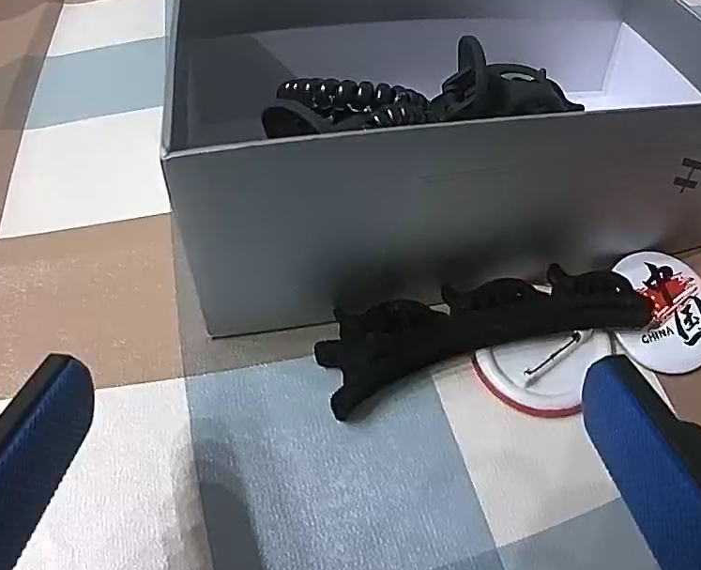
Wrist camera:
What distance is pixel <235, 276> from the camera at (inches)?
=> That's 5.4 inches.
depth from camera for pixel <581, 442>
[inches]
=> I'd say 5.6 inches.
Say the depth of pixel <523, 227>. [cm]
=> Close to 14.7 centimetres.
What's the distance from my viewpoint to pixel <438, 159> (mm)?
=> Roughly 121 millimetres.
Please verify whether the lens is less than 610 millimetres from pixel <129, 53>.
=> yes
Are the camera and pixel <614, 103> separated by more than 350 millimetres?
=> no
